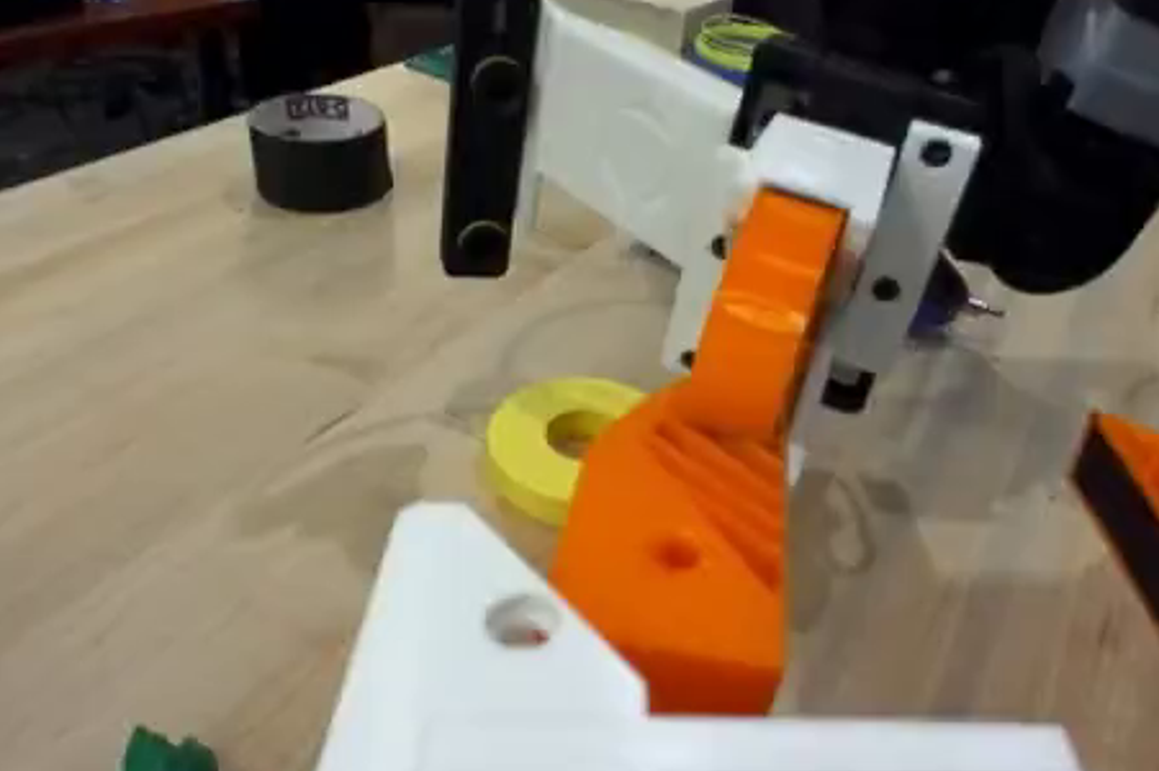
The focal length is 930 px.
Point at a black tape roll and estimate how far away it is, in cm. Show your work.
Location: (317, 129)
Edge pixels: (255, 161), (385, 144)
Size in the image = √((385 - 255)² + (161 - 144)²) = 131 px
Real size ≈ 8.0 cm
Depth = focal length × real size / size in the image = 930 × 8.0 / 131 = 56.8 cm
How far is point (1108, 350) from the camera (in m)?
0.571
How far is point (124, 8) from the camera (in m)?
1.214
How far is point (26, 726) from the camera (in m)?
0.300
